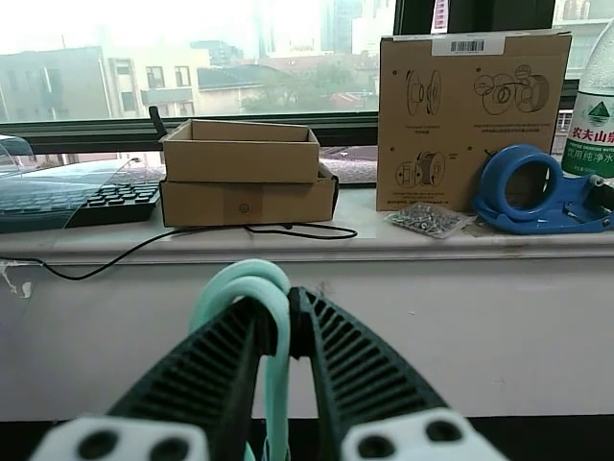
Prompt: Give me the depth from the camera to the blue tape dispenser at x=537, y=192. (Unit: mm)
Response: approximately 493 millimeters

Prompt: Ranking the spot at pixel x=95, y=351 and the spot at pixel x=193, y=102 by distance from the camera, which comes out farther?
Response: the spot at pixel x=193, y=102

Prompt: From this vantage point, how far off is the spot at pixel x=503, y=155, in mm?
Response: approximately 456 millimeters

